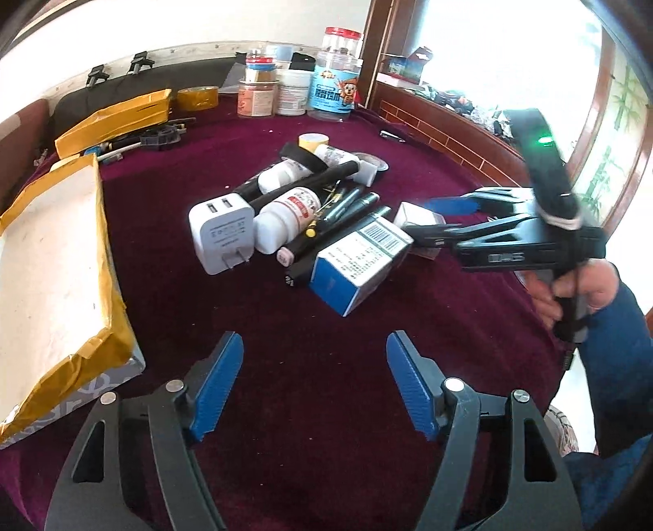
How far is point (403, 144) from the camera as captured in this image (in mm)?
483

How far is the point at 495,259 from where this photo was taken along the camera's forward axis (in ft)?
0.442

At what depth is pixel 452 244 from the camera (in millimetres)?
166

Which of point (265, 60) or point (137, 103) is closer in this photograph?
point (265, 60)

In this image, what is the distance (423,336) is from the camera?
0.169 metres

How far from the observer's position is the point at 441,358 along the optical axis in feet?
0.518

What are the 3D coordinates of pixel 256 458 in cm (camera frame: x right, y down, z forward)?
(-2.9, 9.7, 9.9)

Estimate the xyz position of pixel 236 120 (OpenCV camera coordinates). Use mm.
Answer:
(-154, -293, 422)

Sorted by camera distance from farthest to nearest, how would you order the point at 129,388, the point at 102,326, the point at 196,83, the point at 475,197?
the point at 196,83 > the point at 475,197 > the point at 129,388 > the point at 102,326

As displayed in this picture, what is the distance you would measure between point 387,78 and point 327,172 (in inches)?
55.01

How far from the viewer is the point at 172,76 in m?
0.964

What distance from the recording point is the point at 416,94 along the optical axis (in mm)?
995

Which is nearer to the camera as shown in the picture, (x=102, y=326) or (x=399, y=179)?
(x=102, y=326)

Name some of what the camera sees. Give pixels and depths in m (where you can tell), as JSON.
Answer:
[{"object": "bright window", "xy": [489, 53]}, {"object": "brick-patterned ledge", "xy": [441, 130], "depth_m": 0.930}, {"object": "pale wall", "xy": [163, 29]}]

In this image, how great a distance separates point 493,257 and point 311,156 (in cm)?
19.5

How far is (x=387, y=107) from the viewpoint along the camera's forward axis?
1197 mm

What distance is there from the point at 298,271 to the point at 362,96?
1.712 metres

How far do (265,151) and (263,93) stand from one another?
0.192 meters
